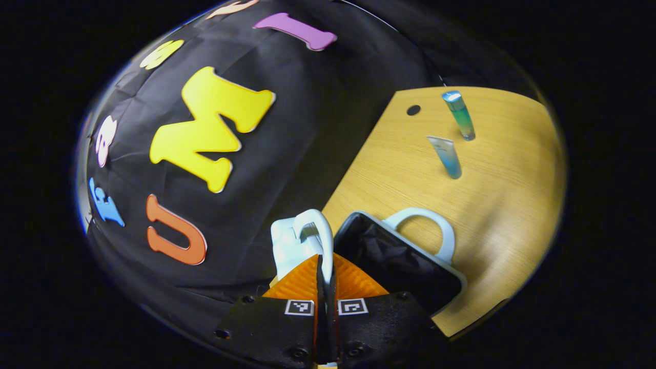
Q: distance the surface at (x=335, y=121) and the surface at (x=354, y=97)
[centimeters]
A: 12.0 cm
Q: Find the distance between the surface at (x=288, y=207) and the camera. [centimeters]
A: 50.4 cm
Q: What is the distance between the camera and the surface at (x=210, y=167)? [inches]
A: 14.9 in
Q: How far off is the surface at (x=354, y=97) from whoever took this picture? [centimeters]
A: 44.6 cm
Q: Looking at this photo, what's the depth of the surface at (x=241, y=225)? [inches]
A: 18.3 in
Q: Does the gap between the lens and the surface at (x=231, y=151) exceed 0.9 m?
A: no
